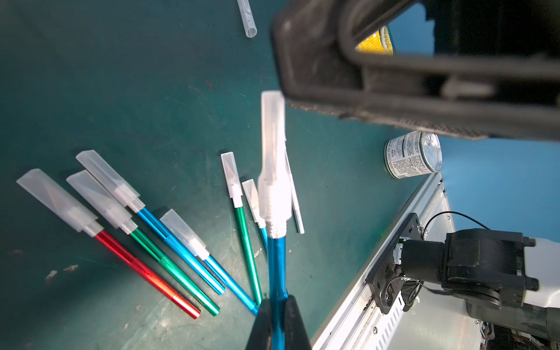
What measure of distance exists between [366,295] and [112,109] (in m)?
0.36

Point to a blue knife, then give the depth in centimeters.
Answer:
[276,267], 8.3 centimeters

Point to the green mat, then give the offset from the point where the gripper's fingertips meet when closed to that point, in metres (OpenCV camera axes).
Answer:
(121, 75), offset (-0.117, -0.128, 0.052)

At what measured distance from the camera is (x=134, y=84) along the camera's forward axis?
0.498ft

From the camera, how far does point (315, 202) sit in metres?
0.25

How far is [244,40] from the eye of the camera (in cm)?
21.0

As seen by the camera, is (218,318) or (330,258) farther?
(330,258)

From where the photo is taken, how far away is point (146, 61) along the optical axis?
0.516 ft

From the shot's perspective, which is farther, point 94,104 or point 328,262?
point 328,262

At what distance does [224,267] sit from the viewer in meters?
0.18

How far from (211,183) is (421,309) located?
46.5 cm

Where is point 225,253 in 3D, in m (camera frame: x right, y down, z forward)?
(-0.048, 0.059, 0.181)

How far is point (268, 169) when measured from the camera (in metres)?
0.08

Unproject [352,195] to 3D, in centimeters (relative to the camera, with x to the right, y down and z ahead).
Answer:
(11.3, 1.4, 29.5)

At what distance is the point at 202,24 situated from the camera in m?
0.18

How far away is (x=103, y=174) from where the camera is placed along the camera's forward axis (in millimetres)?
133

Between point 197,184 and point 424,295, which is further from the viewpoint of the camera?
point 424,295

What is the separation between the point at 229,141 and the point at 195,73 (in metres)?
0.06

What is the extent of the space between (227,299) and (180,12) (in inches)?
9.68
